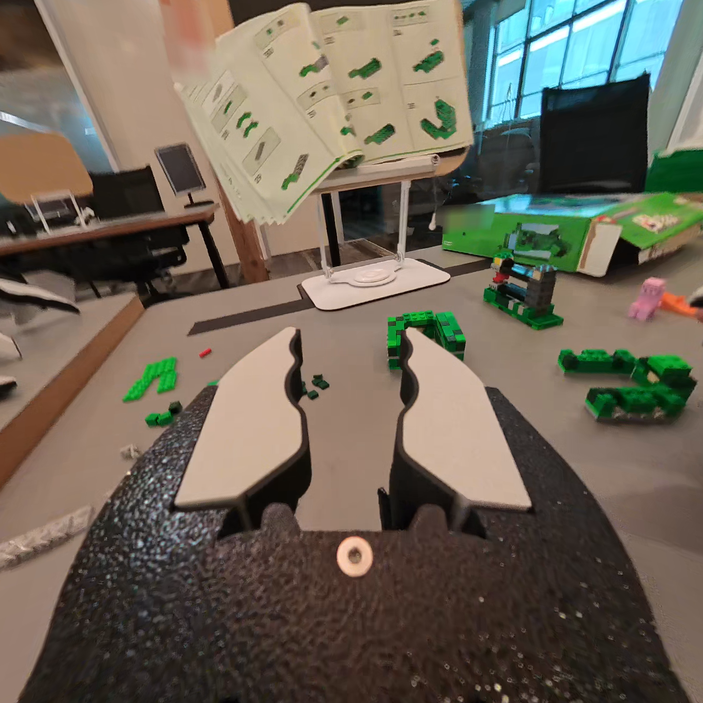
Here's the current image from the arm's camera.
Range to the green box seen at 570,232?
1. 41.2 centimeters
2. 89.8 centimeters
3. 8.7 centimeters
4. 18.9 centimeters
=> 1
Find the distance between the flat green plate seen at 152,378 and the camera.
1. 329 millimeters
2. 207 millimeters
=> 1
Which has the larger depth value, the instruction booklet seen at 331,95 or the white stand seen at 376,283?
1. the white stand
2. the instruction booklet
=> 1
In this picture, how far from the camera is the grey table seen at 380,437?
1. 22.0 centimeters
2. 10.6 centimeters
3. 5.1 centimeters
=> 1
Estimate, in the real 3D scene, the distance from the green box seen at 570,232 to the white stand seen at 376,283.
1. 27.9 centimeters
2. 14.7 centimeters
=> 1
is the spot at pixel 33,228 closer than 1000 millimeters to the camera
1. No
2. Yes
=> 1
